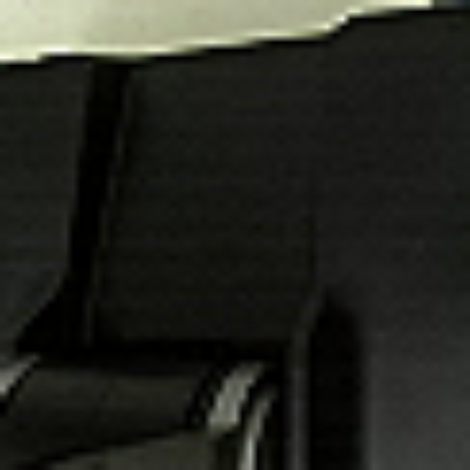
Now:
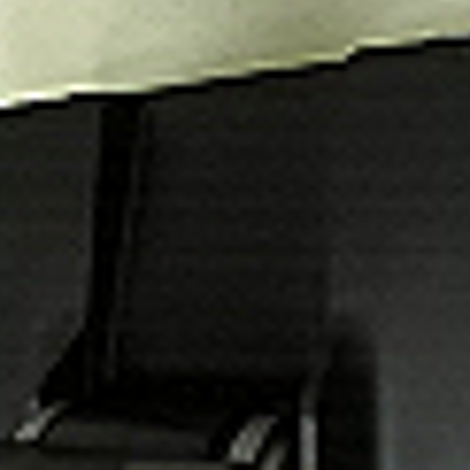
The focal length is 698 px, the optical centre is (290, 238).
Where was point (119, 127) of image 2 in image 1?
[105, 94]
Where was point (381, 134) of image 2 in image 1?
[372, 98]
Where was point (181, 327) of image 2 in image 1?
[160, 298]
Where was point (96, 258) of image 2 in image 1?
[75, 226]
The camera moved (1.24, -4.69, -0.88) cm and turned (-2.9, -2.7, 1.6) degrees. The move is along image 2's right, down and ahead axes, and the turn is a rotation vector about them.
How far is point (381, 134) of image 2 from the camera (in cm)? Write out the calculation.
Match in image 1: (372, 98)
Lens distortion: small
Without the rotation = (372, 98) rotated by (2.9, 2.7, -1.6) degrees = (402, 57)
Shift in y = 57 - 134 = -77 px
Pixels from centre = 57 - 238 = -181 px
Depth = (focal length · move down - pixels from centre · move ahead) / shift = (698 · (-4.69) - (-181) · (-0.88)) / (-77) = (-3273.62 - 159.28) / (-77) = -3432.9 / (-77) = 44.6 cm
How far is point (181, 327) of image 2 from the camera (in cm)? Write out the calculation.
Match in image 1: (160, 298)
Lens distortion: small
Without the rotation = (160, 298) rotated by (2.9, 2.7, -1.6) degrees = (195, 265)
Shift in y = 265 - 327 = -62 px
Pixels from centre = 265 - 238 = 27 px
Depth = (focal length · move down - pixels from centre · move ahead) / shift = (698 · (-4.69) - 27 · (-0.88)) / (-62) = (-3273.62 - (-23.76)) / (-62) = -3249.86 / (-62) = 52.4 cm
